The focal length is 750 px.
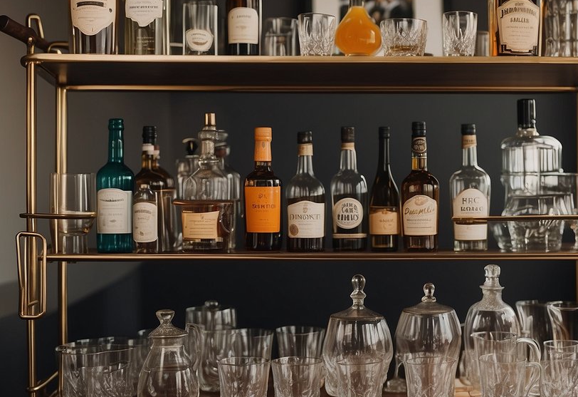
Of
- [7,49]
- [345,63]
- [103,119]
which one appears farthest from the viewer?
[103,119]

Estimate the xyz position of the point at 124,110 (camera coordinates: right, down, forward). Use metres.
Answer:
(-0.59, -0.31, 2.73)

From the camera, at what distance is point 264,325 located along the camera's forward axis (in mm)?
2800

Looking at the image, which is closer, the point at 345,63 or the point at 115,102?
the point at 345,63

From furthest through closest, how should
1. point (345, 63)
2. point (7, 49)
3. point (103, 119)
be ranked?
point (103, 119), point (7, 49), point (345, 63)

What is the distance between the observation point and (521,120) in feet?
5.05

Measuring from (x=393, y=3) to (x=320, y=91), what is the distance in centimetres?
123

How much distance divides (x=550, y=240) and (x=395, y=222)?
12.3 inches

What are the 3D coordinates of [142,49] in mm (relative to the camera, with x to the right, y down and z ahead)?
(-280, -286, 1455)

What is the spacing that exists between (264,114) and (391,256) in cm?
145

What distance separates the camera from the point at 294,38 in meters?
1.52

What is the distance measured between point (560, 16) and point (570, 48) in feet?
0.22

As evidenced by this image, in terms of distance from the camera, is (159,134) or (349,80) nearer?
(349,80)

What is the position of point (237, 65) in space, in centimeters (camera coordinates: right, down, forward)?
(-10, -25, 144)

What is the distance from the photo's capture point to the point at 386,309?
2759 millimetres

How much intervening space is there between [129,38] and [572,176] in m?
0.90

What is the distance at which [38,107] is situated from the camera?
2307 mm

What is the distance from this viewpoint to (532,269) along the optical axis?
2730 millimetres

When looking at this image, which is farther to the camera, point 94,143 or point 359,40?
point 94,143

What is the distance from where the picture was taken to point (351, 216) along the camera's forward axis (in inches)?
58.1

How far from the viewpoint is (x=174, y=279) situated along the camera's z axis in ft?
9.15

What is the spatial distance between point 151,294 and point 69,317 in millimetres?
709

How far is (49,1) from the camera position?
247cm
